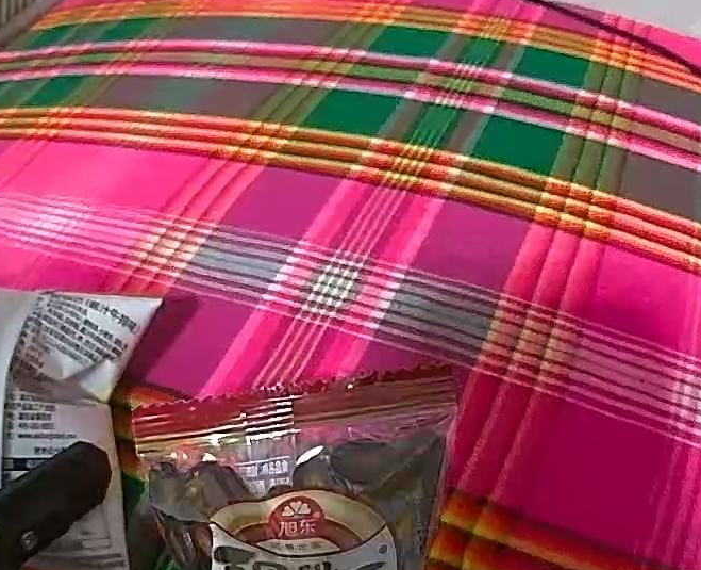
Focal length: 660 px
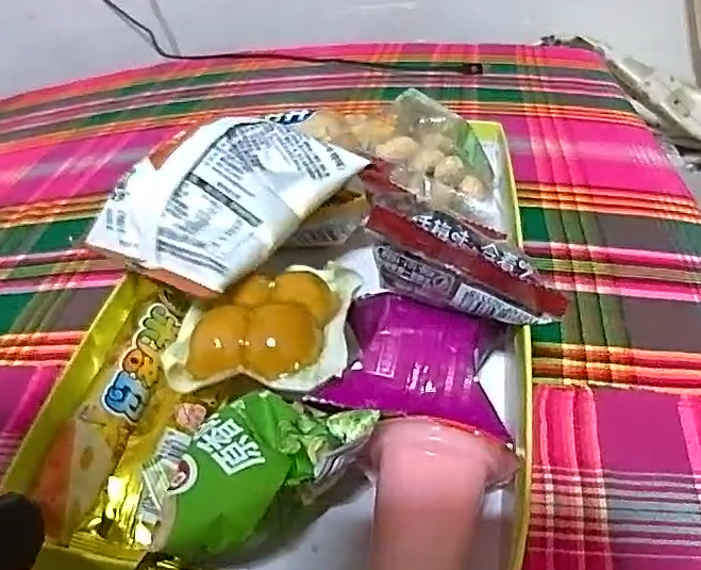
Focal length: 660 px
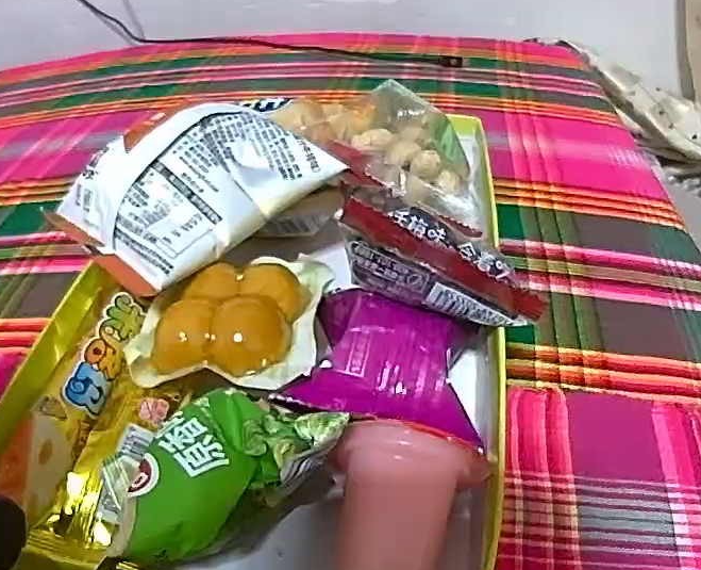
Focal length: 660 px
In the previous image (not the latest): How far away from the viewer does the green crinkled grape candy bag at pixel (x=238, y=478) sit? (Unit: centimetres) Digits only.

16.6

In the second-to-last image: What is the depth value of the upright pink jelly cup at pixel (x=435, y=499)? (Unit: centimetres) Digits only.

16.9

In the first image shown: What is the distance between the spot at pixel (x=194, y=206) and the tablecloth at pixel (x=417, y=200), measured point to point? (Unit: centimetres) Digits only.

8.9

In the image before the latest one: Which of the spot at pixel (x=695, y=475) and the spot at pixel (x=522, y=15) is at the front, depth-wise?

spot at pixel (x=695, y=475)

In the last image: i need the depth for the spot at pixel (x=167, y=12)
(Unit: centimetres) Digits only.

76.6

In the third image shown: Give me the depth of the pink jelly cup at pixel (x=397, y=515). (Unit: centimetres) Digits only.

15.3

